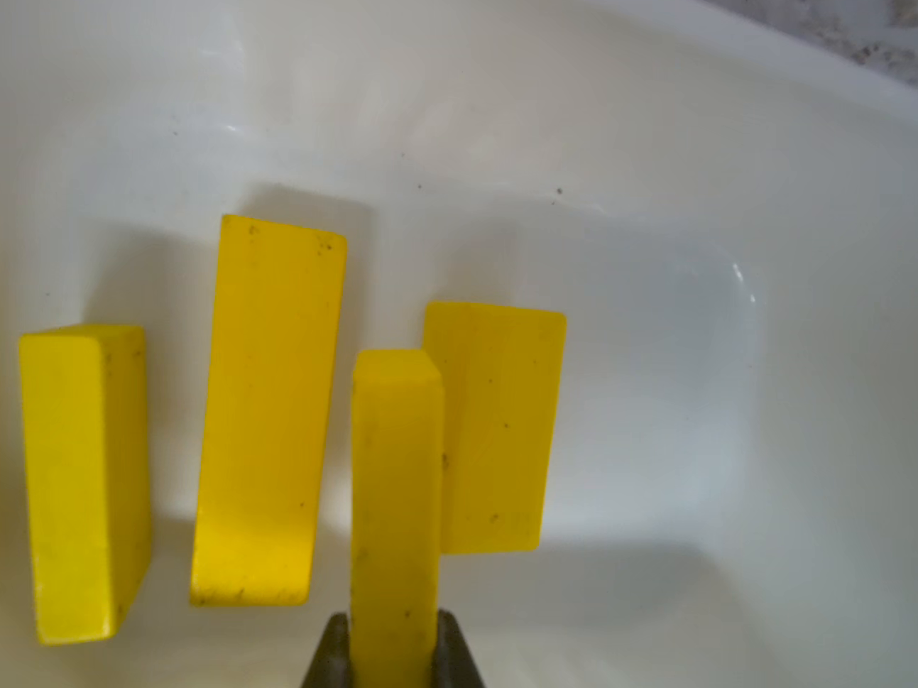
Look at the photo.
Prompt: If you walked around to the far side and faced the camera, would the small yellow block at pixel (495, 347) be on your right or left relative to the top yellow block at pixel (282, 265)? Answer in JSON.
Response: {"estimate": "left"}

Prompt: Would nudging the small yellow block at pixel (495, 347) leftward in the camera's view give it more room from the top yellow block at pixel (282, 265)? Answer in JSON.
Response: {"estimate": "no"}

